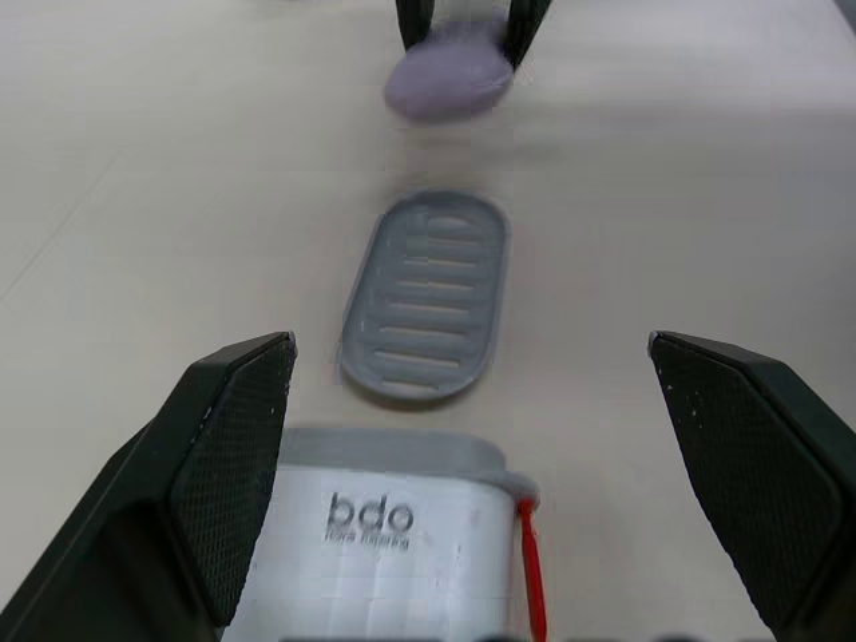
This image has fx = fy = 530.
the tray width across:
5.8 cm
distance from the case to the tray:
10.7 cm
